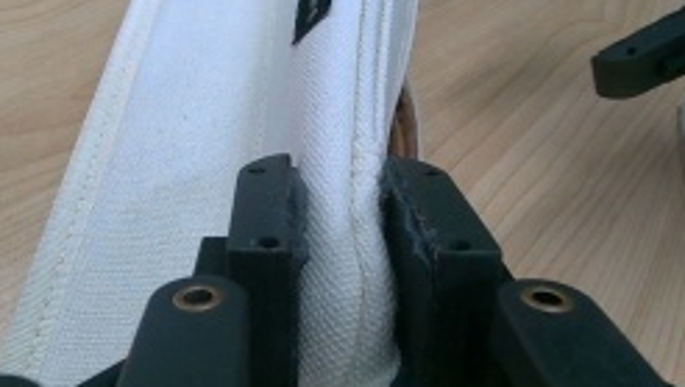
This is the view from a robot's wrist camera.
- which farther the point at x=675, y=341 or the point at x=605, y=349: The point at x=675, y=341.
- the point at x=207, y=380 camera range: 6.1 centimeters.
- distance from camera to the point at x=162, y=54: 22.0 centimeters.
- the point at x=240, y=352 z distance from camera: 6.5 centimeters.
